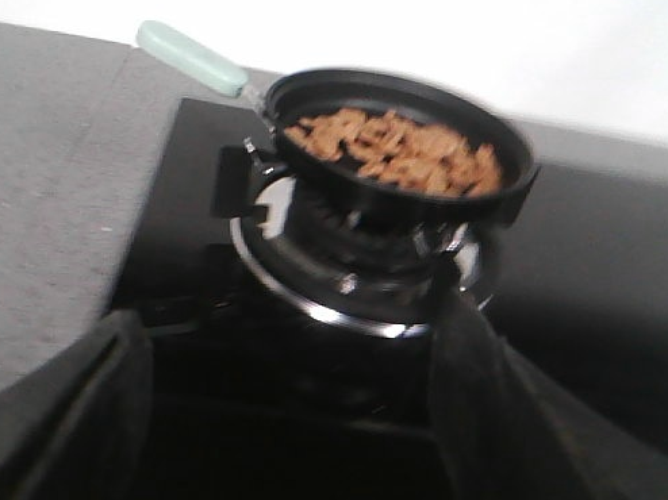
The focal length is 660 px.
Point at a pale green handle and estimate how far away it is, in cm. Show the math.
Pixel: (158, 38)
Edge pixels: (140, 29), (244, 87)
Size in the image = sqrt((244 - 140)^2 + (87 - 29)^2) = 119 px
Real size ≈ 6.3 cm
Depth = focal length * real size / size in the image = 660 * 6.3 / 119 = 34.9 cm
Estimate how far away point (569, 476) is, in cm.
7.6
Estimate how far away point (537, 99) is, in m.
0.689
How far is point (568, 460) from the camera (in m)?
0.077
